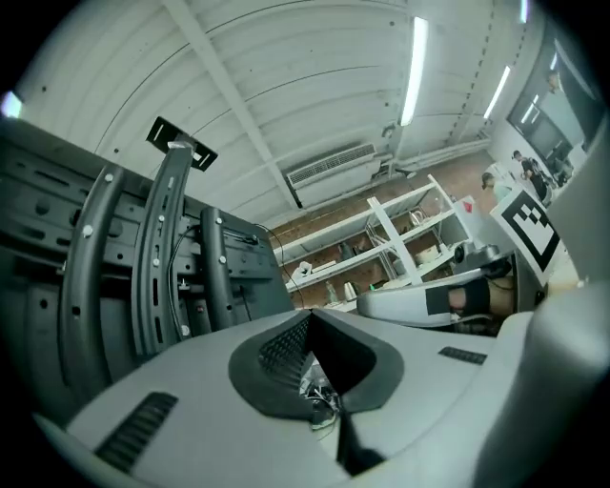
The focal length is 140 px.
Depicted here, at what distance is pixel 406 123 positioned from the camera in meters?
1.24

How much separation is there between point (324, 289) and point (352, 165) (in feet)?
6.03

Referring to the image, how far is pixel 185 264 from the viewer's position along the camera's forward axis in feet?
0.73

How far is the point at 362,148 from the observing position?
1685 millimetres

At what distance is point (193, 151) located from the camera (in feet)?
1.11

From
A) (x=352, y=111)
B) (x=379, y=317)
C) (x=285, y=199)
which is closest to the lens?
(x=379, y=317)

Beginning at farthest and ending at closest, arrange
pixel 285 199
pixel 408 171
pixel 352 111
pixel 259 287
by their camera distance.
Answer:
pixel 285 199 > pixel 408 171 > pixel 352 111 > pixel 259 287

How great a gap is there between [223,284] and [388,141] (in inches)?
112.03

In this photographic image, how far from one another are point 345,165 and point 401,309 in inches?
82.45

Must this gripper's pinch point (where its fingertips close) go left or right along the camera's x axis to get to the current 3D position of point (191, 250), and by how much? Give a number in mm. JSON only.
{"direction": "left", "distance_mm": 246}

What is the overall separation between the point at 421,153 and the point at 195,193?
12.407 ft

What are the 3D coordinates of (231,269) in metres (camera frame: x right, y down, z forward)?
(-0.186, 0.068, 0.322)

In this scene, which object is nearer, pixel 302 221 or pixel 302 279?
pixel 302 279

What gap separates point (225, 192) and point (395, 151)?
2723mm

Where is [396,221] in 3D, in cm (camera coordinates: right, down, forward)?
(142.0, -32.0, 213.5)

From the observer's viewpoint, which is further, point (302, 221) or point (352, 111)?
point (302, 221)

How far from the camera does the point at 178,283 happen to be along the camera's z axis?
0.680 feet

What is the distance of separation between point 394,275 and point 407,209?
3.721ft

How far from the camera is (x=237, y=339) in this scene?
2.49 inches

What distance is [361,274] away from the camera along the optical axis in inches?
79.85

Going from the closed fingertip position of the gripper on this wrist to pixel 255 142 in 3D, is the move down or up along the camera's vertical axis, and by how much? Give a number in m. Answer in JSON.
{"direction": "up", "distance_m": 1.030}

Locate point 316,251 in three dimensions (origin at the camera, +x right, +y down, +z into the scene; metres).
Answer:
(0.133, 0.152, 2.232)

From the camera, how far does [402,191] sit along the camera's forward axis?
7.485 feet

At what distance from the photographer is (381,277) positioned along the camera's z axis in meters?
1.95

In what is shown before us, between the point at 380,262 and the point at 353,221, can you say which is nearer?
the point at 353,221

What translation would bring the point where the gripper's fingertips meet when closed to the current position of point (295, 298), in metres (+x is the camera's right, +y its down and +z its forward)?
(-0.195, 0.817, 1.987)

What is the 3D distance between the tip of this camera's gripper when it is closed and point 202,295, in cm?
29.0
